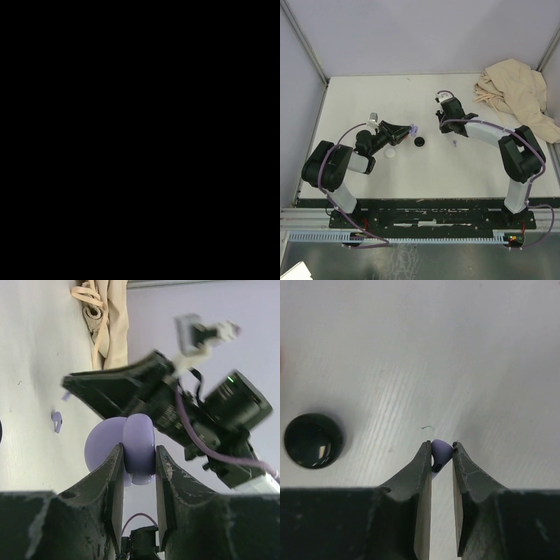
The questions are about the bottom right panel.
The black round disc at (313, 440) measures 0.05 m across.
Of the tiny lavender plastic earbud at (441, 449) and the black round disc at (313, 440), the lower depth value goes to the tiny lavender plastic earbud.
